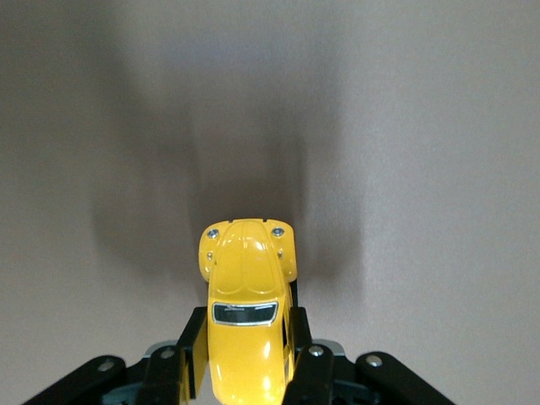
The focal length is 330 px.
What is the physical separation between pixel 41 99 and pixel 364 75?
0.161 meters

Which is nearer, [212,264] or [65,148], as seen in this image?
[212,264]

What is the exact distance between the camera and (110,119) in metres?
0.164

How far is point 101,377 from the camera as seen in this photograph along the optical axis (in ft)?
0.332

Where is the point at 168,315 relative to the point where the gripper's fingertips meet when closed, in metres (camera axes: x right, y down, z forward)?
(-0.046, 0.001, 0.014)

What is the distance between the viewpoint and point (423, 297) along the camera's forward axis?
170 mm

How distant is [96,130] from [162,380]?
0.127 metres

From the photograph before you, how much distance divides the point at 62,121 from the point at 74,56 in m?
0.033

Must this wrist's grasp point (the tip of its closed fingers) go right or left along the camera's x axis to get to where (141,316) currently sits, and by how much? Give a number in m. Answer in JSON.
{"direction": "left", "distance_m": 0.061}

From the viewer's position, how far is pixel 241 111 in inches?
6.29

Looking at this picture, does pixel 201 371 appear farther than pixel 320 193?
No

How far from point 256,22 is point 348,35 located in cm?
4.4

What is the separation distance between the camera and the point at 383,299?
0.171m

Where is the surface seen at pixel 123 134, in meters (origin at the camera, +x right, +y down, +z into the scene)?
(-0.075, -0.035, 0.164)

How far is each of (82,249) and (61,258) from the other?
14mm

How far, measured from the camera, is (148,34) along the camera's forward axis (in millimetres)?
157

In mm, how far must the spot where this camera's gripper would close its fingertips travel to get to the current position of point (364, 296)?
61

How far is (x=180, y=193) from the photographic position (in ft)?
0.549

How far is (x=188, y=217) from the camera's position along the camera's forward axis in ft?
0.555

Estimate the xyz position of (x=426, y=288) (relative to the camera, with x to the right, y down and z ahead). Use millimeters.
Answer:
(80, 44, 169)

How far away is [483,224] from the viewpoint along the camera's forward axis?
0.163 m

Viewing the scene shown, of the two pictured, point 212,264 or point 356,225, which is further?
point 356,225

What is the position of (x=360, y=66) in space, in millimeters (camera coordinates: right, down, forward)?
(42, -65, 154)

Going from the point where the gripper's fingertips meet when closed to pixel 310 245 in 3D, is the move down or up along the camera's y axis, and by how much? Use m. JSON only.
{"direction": "up", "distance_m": 0.039}

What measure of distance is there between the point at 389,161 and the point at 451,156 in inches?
1.19
